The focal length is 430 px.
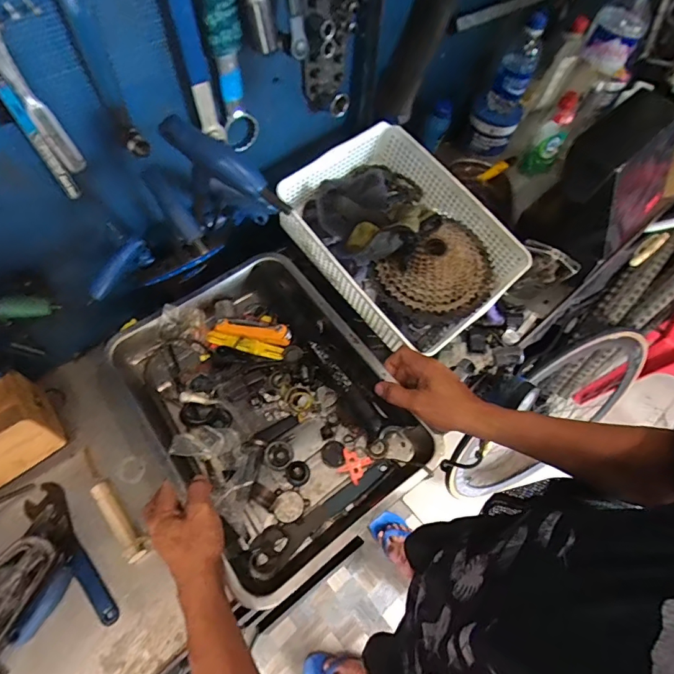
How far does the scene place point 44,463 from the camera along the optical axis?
0.586 metres

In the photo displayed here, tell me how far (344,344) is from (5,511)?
1.597 feet

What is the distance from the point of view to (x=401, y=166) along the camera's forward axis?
0.744 meters

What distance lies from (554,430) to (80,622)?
581 millimetres

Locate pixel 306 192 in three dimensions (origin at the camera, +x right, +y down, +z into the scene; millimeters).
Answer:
(-48, -230, 685)

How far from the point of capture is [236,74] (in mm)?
504

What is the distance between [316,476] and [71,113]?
479 mm

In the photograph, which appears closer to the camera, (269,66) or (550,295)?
(269,66)

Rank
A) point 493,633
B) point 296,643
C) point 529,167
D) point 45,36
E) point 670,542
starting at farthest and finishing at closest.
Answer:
point 296,643
point 529,167
point 45,36
point 493,633
point 670,542

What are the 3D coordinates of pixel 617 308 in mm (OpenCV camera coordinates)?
(668, -67, 1027)

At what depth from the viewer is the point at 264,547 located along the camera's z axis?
503 mm

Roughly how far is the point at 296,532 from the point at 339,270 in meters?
0.342

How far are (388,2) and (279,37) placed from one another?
180 mm

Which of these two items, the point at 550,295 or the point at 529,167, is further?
the point at 529,167

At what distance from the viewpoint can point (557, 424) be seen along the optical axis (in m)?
0.479

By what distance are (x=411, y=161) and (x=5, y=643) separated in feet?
2.729

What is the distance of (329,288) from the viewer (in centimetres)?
67.8

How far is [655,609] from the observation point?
0.213m

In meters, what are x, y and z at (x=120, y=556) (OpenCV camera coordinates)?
(-0.267, 0.270, 0.532)

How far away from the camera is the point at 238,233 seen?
788 mm

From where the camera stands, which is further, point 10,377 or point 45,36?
point 10,377

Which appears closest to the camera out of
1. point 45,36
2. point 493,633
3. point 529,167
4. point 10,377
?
point 493,633

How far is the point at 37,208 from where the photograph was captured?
1.558 feet
